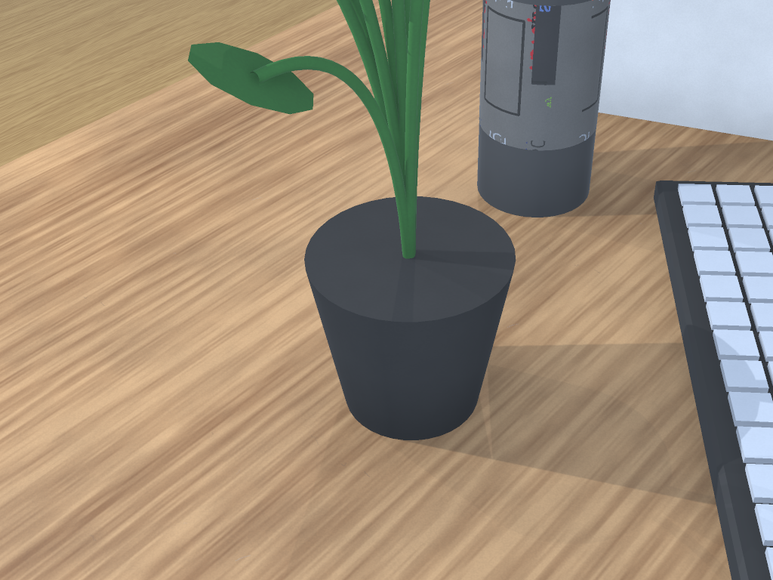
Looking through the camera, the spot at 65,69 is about 228 centimeters away.
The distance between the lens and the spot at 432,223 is 42 centimeters.
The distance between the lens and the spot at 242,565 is 38 centimeters.
